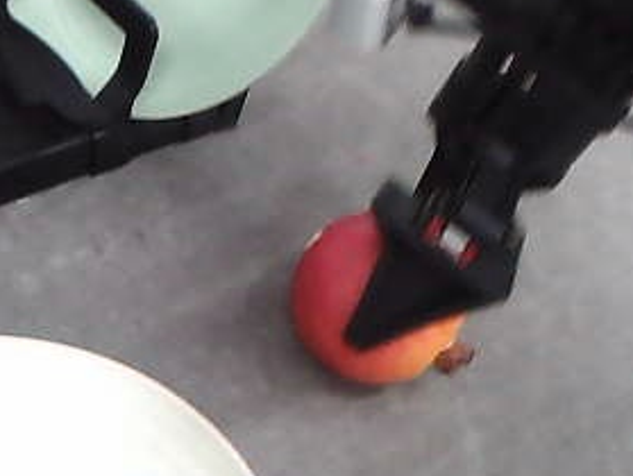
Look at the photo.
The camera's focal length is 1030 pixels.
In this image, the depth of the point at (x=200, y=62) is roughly 53 centimeters.
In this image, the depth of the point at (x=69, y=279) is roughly 47 centimeters.
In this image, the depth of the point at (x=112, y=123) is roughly 51 centimeters.
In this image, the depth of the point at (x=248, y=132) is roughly 59 centimeters.
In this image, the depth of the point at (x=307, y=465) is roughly 44 centimeters.
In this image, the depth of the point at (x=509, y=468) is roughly 48 centimeters.
